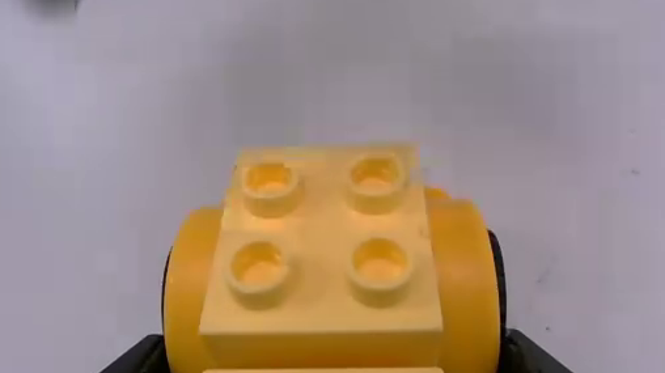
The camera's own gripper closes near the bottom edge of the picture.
[INFO] end effector tip to the yellow assembly at x=323, y=305 distance: 1.0 inches.
